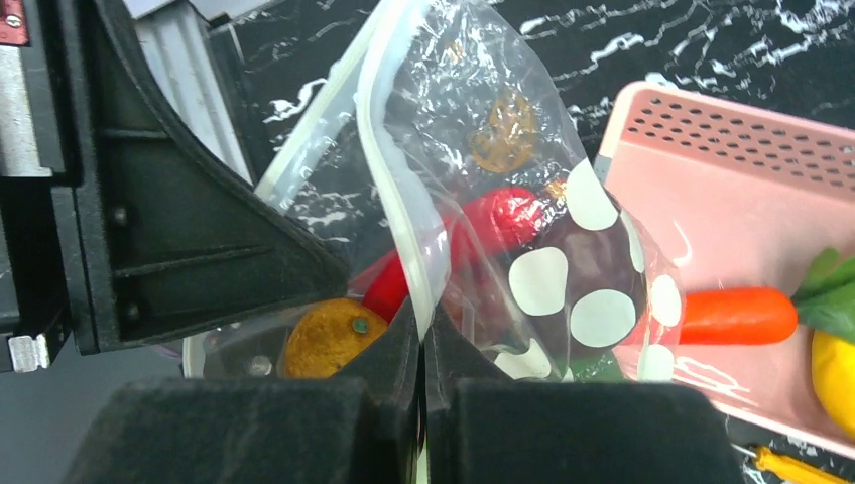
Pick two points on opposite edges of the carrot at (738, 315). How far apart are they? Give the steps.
Physical size ≈ 4.2 cm
Edge pixels: (738, 288), (738, 344)
Size in the image = 344 - 288 = 56 px
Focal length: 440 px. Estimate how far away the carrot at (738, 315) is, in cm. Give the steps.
Distance from the camera = focal length × physical size / size in the image = 440 × 4.2 / 56 = 33.0 cm
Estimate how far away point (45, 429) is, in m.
0.414
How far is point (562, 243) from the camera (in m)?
0.180
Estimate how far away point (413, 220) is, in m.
0.121
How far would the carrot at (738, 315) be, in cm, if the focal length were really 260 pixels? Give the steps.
Distance from the camera = focal length × physical size / size in the image = 260 × 4.2 / 56 = 19.5 cm
